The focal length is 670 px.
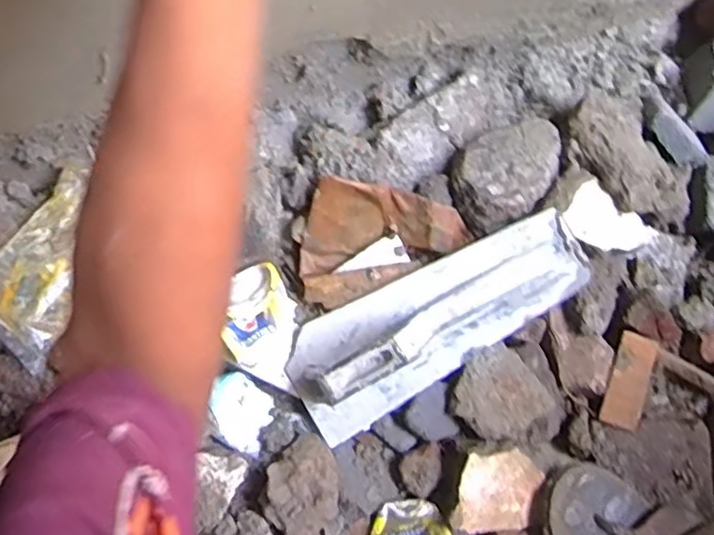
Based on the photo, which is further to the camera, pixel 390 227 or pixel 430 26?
pixel 390 227

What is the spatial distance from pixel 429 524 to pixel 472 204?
0.977 ft

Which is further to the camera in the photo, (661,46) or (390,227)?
(661,46)

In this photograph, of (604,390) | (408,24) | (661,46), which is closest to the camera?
(408,24)

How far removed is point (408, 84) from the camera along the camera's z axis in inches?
26.87

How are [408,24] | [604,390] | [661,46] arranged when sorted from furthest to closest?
[661,46], [604,390], [408,24]

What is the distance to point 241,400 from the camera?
625 mm

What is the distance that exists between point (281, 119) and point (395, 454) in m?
0.342

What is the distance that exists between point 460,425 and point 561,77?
0.388 m

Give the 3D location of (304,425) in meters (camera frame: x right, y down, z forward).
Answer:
(-0.049, 0.149, 0.636)

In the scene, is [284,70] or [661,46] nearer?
[284,70]

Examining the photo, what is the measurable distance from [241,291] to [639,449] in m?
0.408

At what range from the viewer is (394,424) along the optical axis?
0.627 m

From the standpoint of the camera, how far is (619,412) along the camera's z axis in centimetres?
62.9

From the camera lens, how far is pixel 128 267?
11.59 inches

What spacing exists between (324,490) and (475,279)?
0.776 ft

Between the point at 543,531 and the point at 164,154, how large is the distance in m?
0.495

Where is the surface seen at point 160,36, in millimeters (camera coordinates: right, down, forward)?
(-73, -86, 253)

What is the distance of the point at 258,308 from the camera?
60.9cm

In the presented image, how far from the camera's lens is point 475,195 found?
634 mm

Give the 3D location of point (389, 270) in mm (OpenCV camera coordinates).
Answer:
(31, 3, 637)

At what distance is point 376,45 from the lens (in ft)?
1.906

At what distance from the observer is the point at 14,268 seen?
2.017 ft
